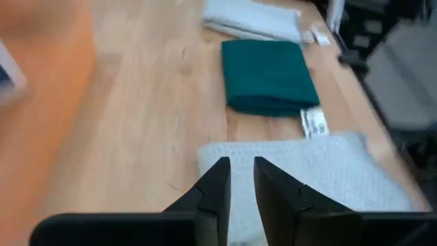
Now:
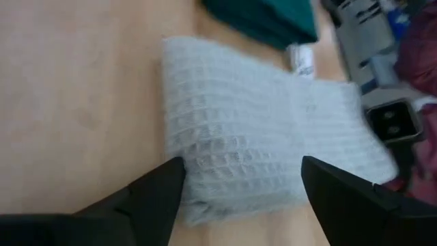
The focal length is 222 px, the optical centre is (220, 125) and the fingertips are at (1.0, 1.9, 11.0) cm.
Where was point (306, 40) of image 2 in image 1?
[310, 104]
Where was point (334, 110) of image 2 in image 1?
[338, 156]
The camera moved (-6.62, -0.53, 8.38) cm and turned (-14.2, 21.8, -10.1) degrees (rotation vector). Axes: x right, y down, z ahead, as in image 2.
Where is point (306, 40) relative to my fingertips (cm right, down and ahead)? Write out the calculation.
In image 1: (310, 104)
Lens distortion: small
Corrected for the turn = (310, 104) rotated by (14.2, -21.8, 10.1) degrees = (230, 58)
Parallax in x = 230 - 306 = -76 px
Pixels from centre = 230 - 220 = 10 px
Depth = (focal length * move right - pixels from centre * move ahead) / parallax = (222 * (-6.62) - 10 * 8.38) / (-76) = (-1469.64 - 83.8) / (-76) = -1553.44 / (-76) = 20.4 cm
Right of the camera = (x - centre x) * depth / focal length = (306 - 220) * 20.4 / 222 = 7.9 cm
Down from the camera = (y - centre y) * depth / focal length = (40 - 125) * 20.4 / 222 = -7.8 cm
Offset = (right, down, depth) - fingertips = (7.9, -7.8, 20.4) - (1.0, 1.9, 11.0) = (6.9, -9.7, 9.4) cm
Would closing now pinch that exact spot? no
